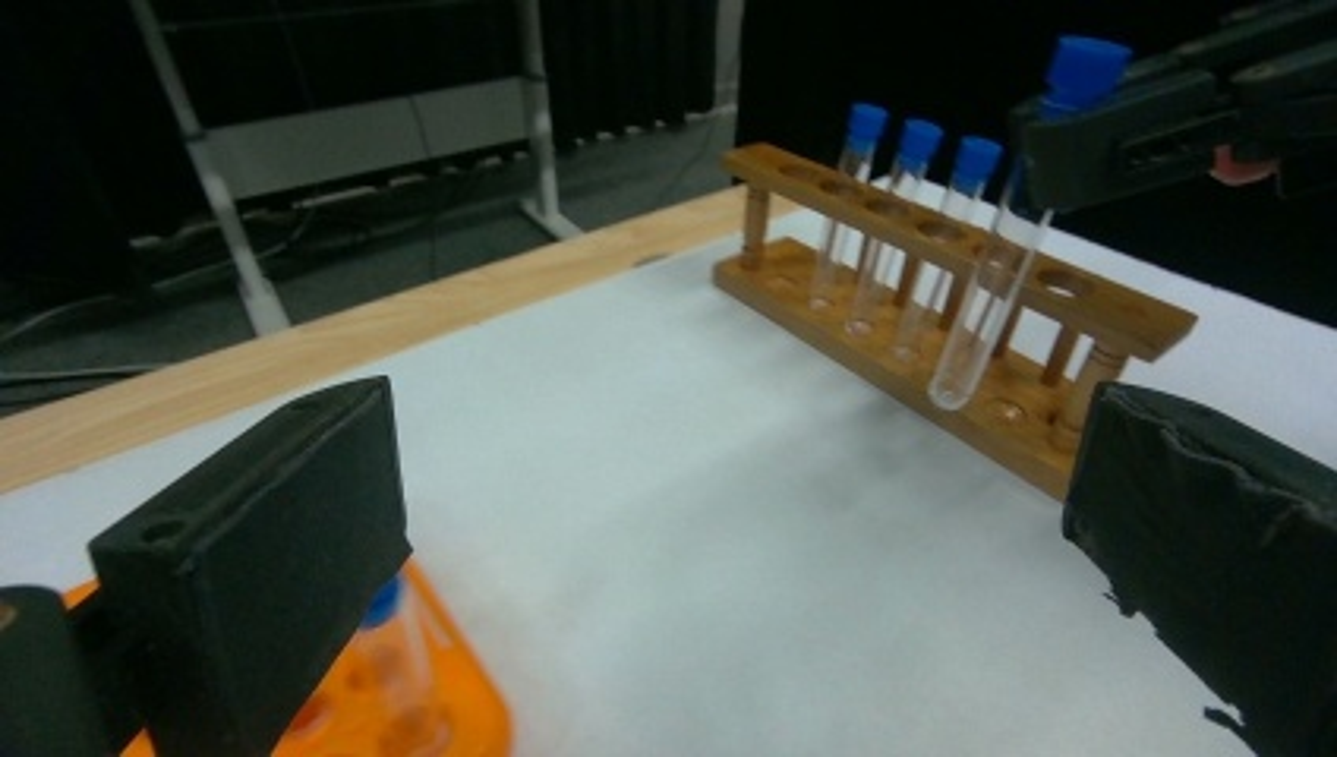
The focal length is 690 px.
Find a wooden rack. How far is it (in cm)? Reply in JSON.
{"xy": [1020, 421], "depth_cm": 31.9}
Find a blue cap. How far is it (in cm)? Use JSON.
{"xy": [1089, 64], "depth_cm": 16.6}
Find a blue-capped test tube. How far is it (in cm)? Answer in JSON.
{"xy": [865, 127], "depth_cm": 33.1}
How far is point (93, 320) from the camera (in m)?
1.537
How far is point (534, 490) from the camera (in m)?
0.300
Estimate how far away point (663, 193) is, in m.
2.098
